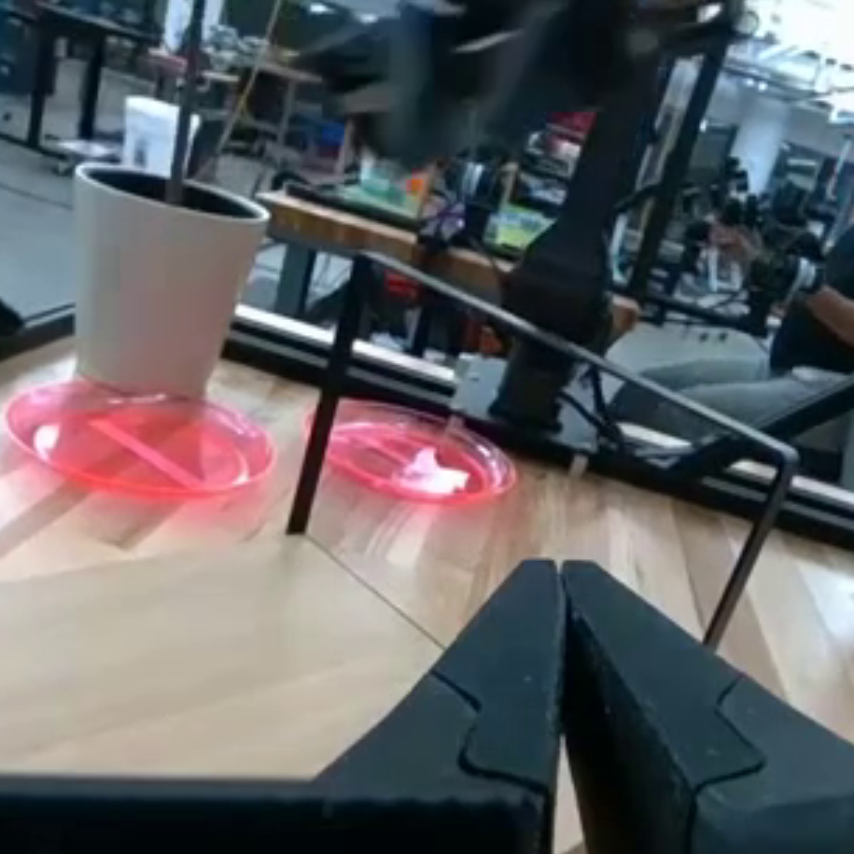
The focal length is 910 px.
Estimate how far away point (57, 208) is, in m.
4.595
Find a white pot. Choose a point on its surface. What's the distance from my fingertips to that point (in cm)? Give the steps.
Where the fingertips would meet: pixel (569, 602), depth ≈ 11.0 cm
White pot: pixel (163, 253), depth ≈ 59.9 cm
Forward = object depth - fingertip depth = 59.9 - 11.0 = 48.9 cm
Right of the fingertips ≈ -22.3 cm
Down from the fingertips ≈ -14.5 cm
Distance = √(forward² + right² + down²) = √(48.9² + (-22.3)² + (-14.5)²) = 55.7 cm
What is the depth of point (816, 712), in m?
0.513
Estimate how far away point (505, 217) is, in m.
1.934
